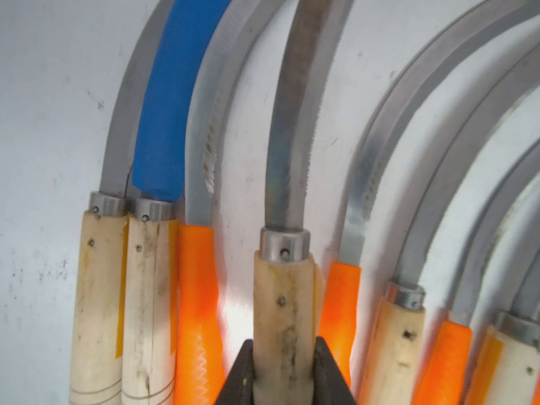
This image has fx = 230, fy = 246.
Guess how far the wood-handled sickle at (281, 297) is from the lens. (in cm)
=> 6.8 cm
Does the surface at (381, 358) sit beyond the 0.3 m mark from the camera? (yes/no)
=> no
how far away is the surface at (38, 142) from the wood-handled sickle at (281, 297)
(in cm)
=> 14.2 cm
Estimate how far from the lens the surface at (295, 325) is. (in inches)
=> 2.7 in
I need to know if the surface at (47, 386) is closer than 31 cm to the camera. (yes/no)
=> yes
